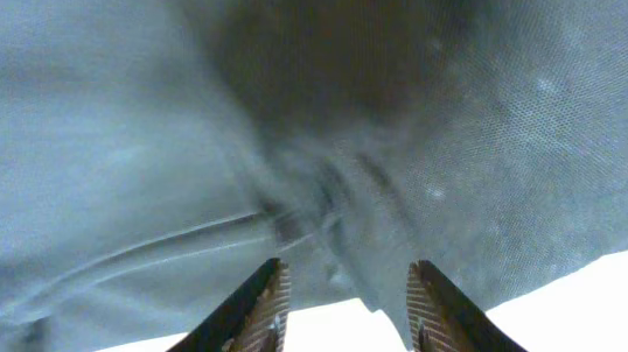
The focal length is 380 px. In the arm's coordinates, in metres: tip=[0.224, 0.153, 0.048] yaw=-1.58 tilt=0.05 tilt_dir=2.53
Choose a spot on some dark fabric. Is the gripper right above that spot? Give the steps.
Dark fabric: at (358, 103)
Going straight down, the gripper lands at: (352, 158)
Gap right in the picture ≈ 0.002 m
Gap up in the picture ≈ 0.023 m
Picture right, in the arm's axes = (cos(yaw), sin(yaw)) = (cos(-1.58), sin(-1.58)) = (-0.009, -1.000)
Picture up, in the arm's axes = (-sin(yaw), cos(yaw)) = (1.000, -0.009)
Move = gap right * picture right + gap up * picture up = 0.002 * (-0.009, -1.000) + 0.023 * (1.000, -0.009) = (0.023, -0.002) m
New position = tip + move = (0.224, 0.153) + (0.023, -0.002) = (0.247, 0.151) m
Length of the move = sqrt(0.023^2 + (-0.002)^2) = 0.023 m
Lined up (within 0.02 m)? 0.023 >= 0.02, so no
